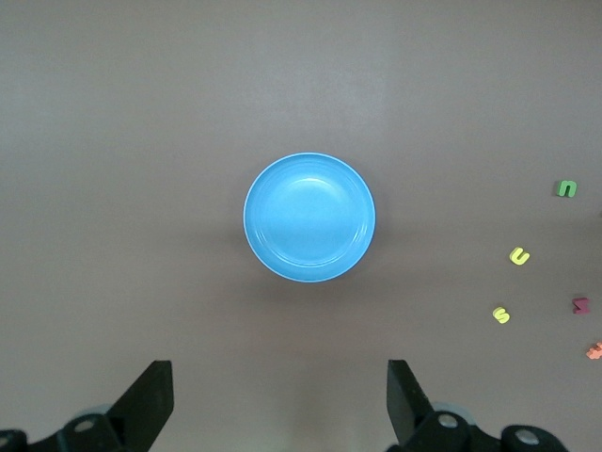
Which is farther from the spot the photo was taken from, pixel (424,410) or pixel (467,142)? Answer in a sentence. Answer: Pixel (467,142), it's more distant.
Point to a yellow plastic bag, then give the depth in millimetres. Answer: I can't answer that: there isn't a yellow plastic bag in the photo.
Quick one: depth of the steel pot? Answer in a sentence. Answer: I don't see any steel pot in this image.
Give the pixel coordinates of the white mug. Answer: I can't tell, because I don't see any white mug.
What distance separates the empty blue plate from the camera? Answer in a sentence. Answer: It's 566 millimetres away.
Which is nearer to us in this shot, pixel (542,77) or pixel (492,411)? Tell me briefly. Answer: Pixel (542,77), I think.
